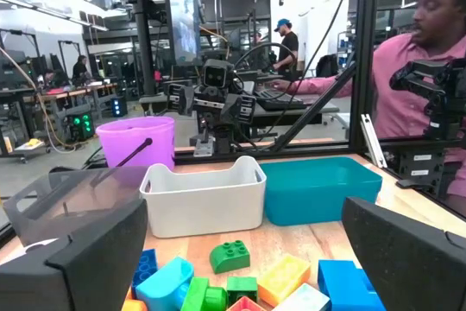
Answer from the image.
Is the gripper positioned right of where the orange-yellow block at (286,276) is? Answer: no
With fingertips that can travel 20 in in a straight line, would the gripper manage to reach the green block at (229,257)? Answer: yes
